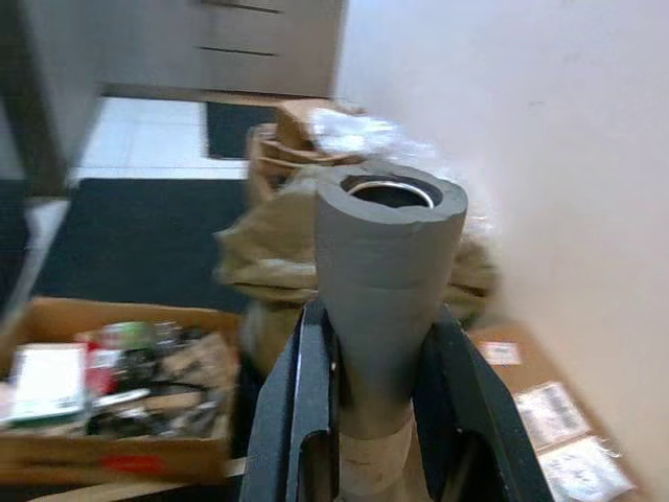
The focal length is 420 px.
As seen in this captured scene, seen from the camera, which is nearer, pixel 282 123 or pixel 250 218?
pixel 250 218

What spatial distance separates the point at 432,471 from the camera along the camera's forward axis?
0.255 ft

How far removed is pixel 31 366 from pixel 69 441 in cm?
22.3

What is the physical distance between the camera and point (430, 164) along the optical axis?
3.592ft

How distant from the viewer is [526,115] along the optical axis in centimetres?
86.5

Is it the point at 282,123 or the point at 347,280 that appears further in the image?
the point at 282,123

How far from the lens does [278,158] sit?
1297mm

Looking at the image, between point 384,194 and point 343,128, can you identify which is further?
point 343,128

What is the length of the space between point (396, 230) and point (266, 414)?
1.46 inches

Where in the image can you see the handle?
[389, 283]

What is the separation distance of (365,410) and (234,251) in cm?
85.4

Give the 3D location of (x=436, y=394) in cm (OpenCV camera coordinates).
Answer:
(1.8, 2.7, 7.6)

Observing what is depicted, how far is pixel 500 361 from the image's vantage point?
0.838m

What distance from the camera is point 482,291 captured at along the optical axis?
37.05 inches

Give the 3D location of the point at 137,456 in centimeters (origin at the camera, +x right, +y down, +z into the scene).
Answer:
(-35.7, 38.5, 76.6)

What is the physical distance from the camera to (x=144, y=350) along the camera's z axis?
93.5cm

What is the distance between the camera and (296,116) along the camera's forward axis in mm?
1250

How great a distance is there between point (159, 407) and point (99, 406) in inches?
4.27
